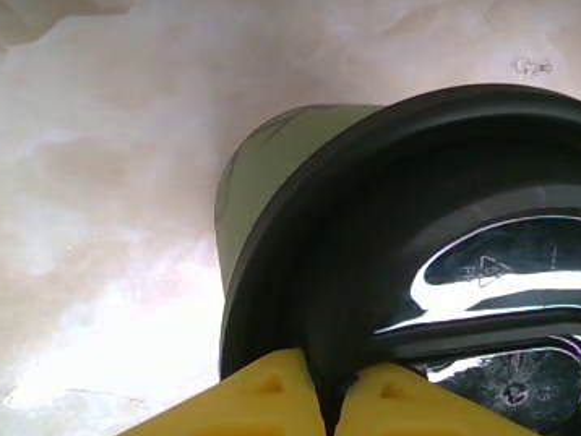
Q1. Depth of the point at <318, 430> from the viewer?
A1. Approximately 7.2 cm

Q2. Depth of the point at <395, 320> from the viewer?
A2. Approximately 8.6 cm

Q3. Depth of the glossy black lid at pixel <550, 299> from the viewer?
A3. Approximately 9.1 cm

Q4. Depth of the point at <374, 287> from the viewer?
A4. Approximately 8.2 cm

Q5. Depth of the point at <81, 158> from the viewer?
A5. Approximately 19.1 cm

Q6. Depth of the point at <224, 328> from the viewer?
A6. Approximately 10.0 cm

